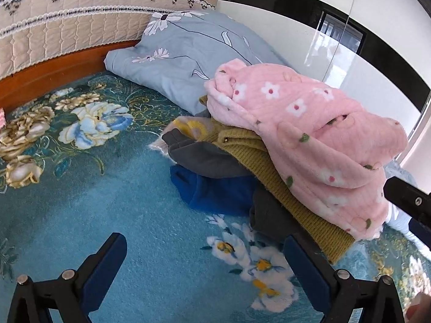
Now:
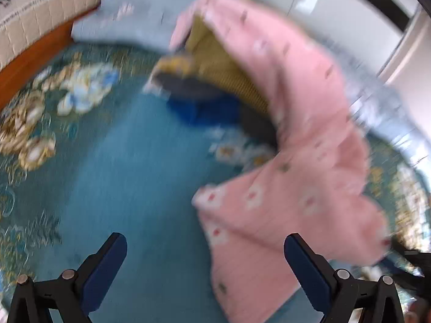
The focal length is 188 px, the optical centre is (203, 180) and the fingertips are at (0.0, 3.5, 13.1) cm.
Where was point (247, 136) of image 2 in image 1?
[252, 234]
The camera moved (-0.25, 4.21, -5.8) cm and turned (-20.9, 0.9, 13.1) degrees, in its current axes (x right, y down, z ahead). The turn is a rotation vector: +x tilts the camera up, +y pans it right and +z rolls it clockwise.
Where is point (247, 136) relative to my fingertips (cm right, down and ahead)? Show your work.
Match in image 1: (252, 234)
Lens distortion: too large to triangulate
Depth ~ 35.3 cm
Right of the camera ~ 8.4 cm
Down from the camera ~ -8.7 cm
From the fingertips = (right, down, depth) - fingertips = (8.4, -8.7, 35.3) - (0.0, 3.5, 13.1) = (8.4, -12.2, 22.2) cm
Would the fingertips close on that exact spot? no
